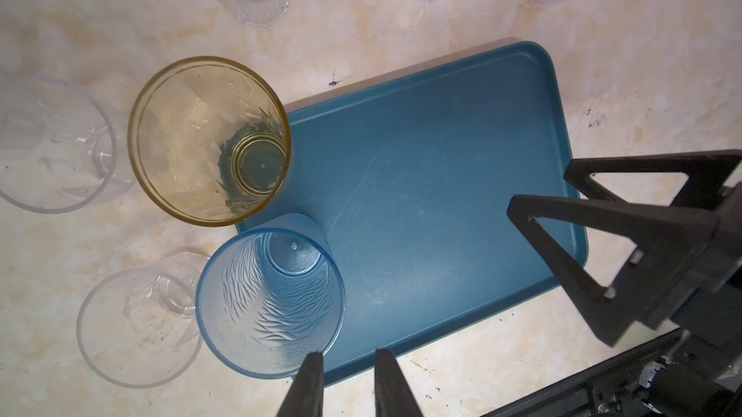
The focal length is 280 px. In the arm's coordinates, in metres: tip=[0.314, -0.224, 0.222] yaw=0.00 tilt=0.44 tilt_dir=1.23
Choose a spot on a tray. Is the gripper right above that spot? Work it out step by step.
Tray: at (415, 155)
Going straight down, the gripper lands at: (328, 297)
Offset right in the image ~ 0.107 m
Offset up in the image ~ 0.095 m
Image right, in the arm's axes = (cos(yaw), sin(yaw)) = (cos(0.00), sin(0.00)) = (1.000, 0.000)
Image up, in the arm's axes = (-sin(yaw), cos(yaw)) = (0.000, 1.000)
Move = offset right * image right + offset up * image up = 0.107 * (1.000, 0.000) + 0.095 * (0.000, 1.000) = (0.107, 0.095) m
New position = tip + move = (0.314, -0.224) + (0.107, 0.095) = (0.421, -0.129) m
Length of the move = sqrt(0.107**2 + 0.095**2) = 0.143 m
Lined up (within 0.02 m)? 0.143 >= 0.02, so no
